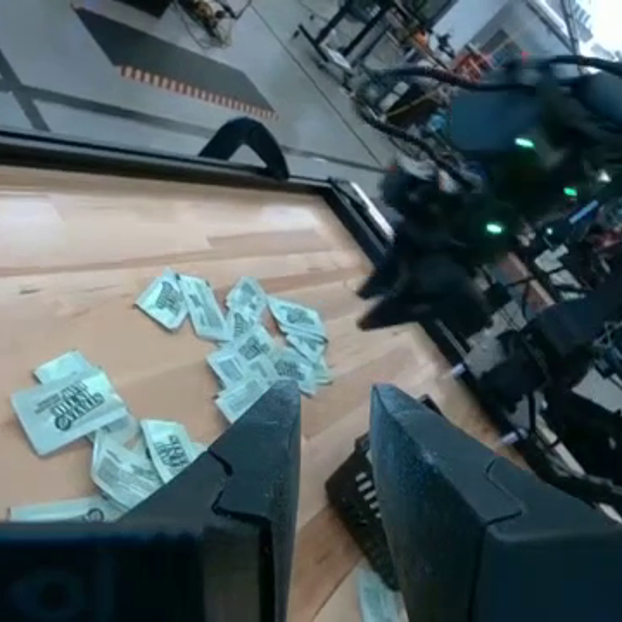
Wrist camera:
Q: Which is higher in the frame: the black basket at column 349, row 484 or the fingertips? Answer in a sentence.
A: The fingertips are higher in the frame.
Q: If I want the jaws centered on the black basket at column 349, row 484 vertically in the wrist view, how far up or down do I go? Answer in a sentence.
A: The TCP, moving up or down in the tool frame to center on the black basket at column 349, row 484, needs to go 19.6 centimeters down.
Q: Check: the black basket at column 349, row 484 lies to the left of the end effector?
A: no
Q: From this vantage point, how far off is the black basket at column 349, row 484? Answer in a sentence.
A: The estimated depth of the black basket at column 349, row 484 from the camera is 40.2 centimeters.
